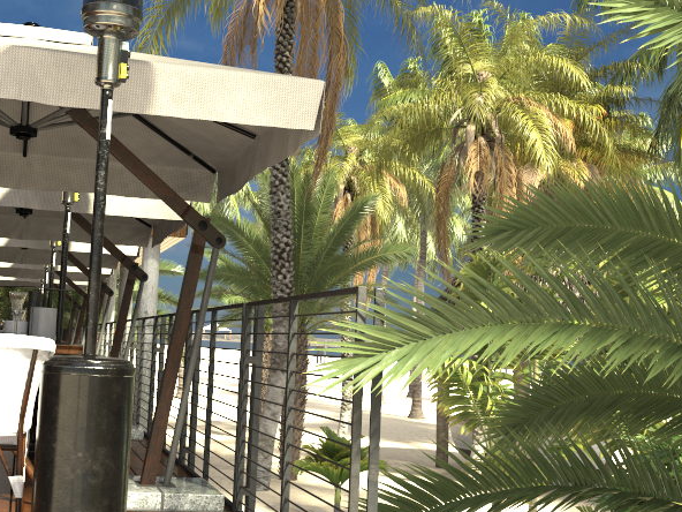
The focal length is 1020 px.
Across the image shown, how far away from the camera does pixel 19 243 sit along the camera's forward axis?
10181 millimetres

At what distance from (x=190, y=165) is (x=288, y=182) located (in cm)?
1248

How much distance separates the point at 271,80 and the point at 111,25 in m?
0.85

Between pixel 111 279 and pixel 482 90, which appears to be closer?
pixel 482 90

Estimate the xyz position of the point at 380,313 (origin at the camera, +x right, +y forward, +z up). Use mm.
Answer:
(124, 3268, -181)

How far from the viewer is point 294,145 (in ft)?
15.1

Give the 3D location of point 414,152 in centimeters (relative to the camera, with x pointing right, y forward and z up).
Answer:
(165, 2339, 235)

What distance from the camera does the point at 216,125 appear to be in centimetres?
538

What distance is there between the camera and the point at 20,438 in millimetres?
3820

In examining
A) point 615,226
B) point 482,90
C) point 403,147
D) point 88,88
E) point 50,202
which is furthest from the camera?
point 403,147

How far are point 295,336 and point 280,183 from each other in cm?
1479

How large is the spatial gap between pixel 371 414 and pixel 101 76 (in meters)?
1.43

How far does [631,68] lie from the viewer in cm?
2771

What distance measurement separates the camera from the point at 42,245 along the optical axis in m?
10.3

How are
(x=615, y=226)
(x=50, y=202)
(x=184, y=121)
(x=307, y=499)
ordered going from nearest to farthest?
(x=615, y=226), (x=184, y=121), (x=50, y=202), (x=307, y=499)

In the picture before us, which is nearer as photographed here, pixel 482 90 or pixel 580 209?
pixel 580 209

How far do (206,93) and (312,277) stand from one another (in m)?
16.2

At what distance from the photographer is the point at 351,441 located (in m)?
3.21

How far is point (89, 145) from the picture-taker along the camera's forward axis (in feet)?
19.7

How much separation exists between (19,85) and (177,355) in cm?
175

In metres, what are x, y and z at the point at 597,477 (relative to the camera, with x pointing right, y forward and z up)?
(0.90, 3.71, -0.78)

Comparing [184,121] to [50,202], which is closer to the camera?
[184,121]

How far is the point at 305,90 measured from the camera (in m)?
4.12
